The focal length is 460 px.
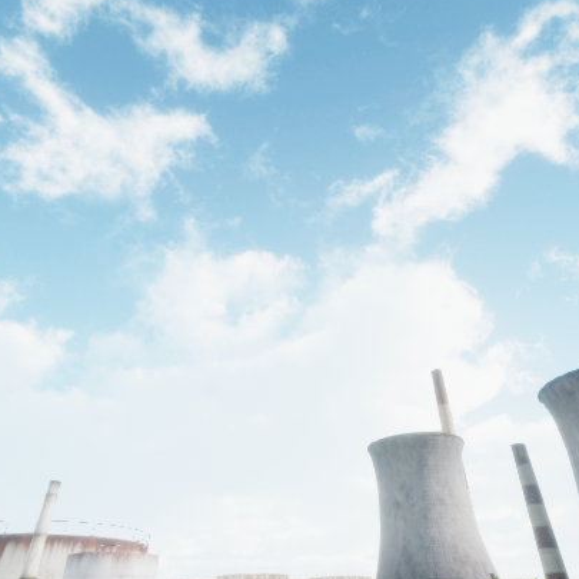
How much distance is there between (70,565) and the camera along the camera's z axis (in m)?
69.6

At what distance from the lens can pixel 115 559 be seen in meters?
68.7

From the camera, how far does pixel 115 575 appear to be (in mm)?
67866

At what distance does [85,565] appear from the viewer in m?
68.4

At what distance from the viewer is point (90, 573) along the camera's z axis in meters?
67.6
